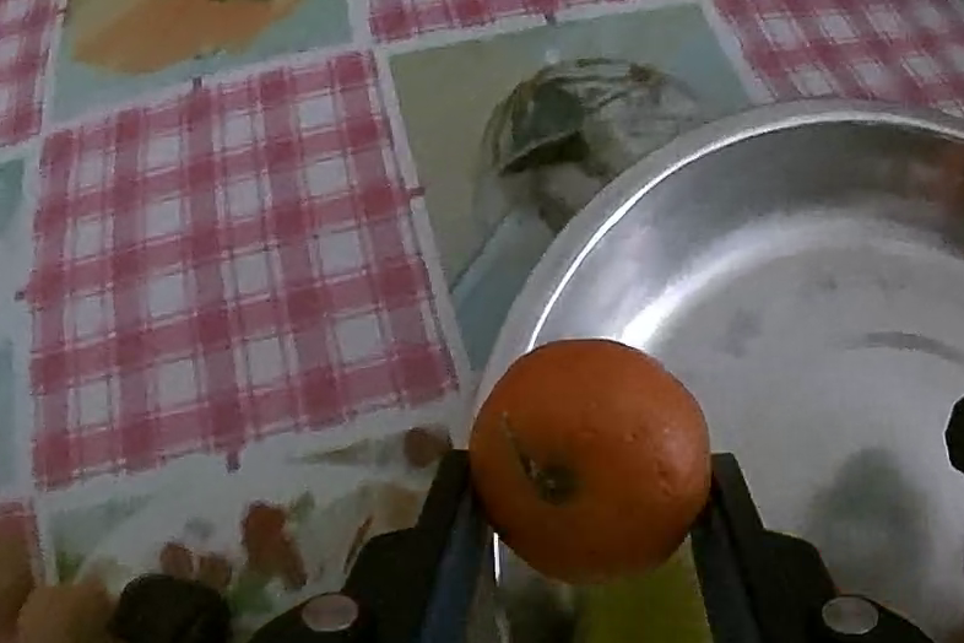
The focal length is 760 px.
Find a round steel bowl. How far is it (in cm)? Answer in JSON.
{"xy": [822, 264], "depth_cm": 21.1}
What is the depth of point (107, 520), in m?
0.155
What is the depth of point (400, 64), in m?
0.233
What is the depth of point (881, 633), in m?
0.072
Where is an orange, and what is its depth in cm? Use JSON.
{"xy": [590, 447], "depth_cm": 9.6}
